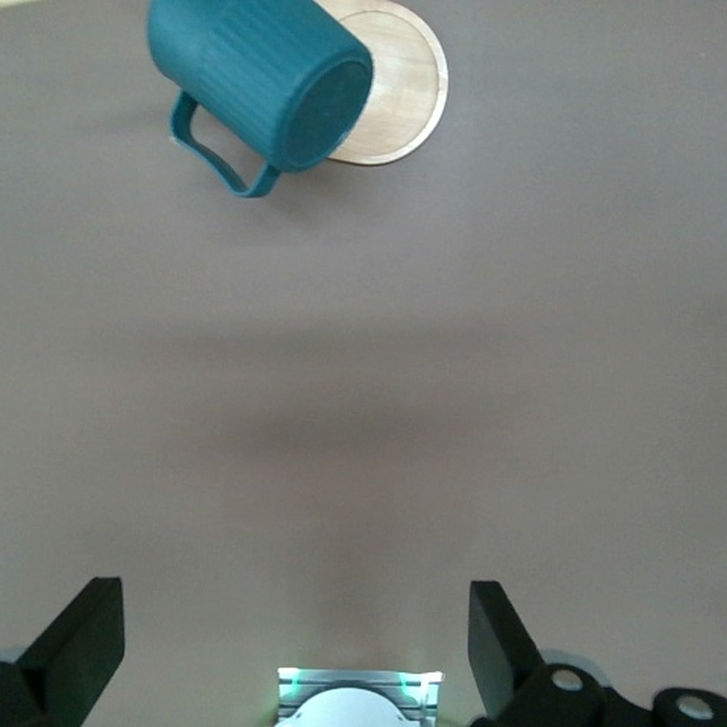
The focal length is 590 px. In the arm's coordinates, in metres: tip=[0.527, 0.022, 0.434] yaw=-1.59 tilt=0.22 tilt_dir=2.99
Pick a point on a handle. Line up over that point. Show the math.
Handle: at (182, 117)
Where the gripper would land: (338, 298)
Offset right in the picture ≈ -0.108 m
Offset up in the picture ≈ 0.158 m
Picture right, in the arm's axes = (cos(yaw), sin(yaw)) = (cos(-1.59), sin(-1.59)) = (-0.019, -1.000)
Picture up, in the arm's axes = (-sin(yaw), cos(yaw)) = (1.000, -0.019)
Move = offset right × picture right + offset up × picture up = -0.108 × (-0.019, -1.000) + 0.158 × (1.000, -0.019) = (0.160, 0.105) m
Goal = tip + move = (0.527, 0.022) + (0.160, 0.105) = (0.687, 0.127) m
Distance to move = √(0.160² + 0.105²) = 0.191 m
Lined up to begin with (within 0.02 m)? 0.191 ≥ 0.02, so no
